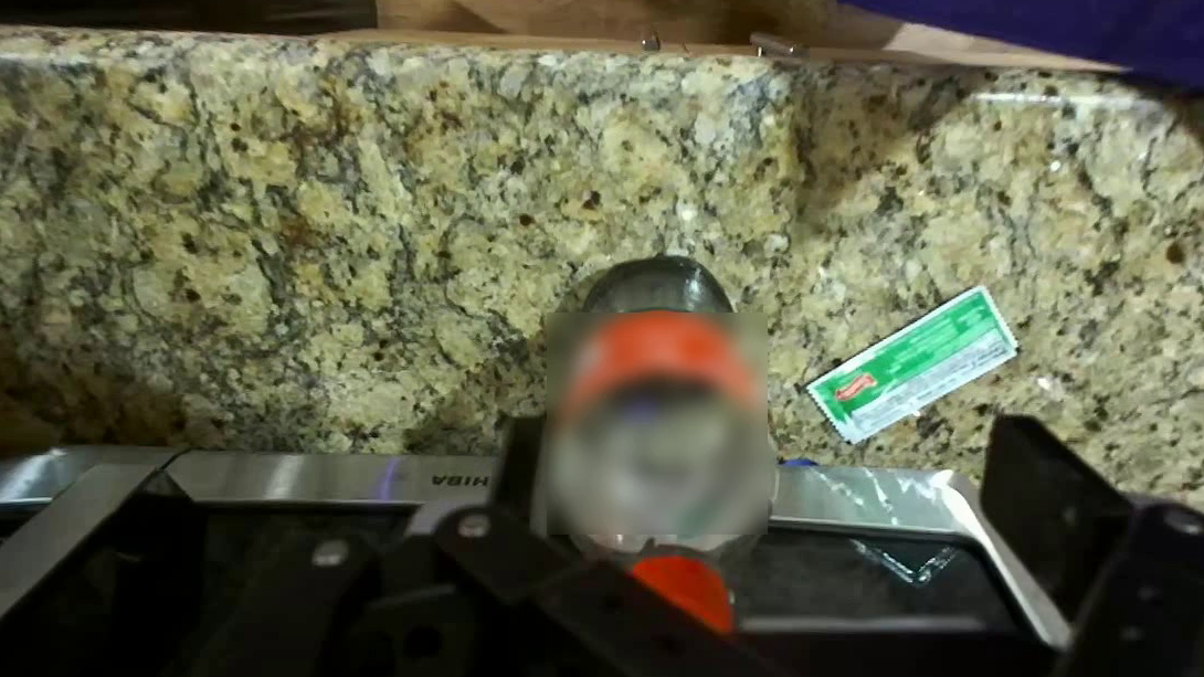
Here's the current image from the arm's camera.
The physical length of the green-and-white packet at (x=914, y=363) comes to roughly 96 millimeters.
The estimated depth of the green-and-white packet at (x=914, y=363) from the camera is 399 millimeters.
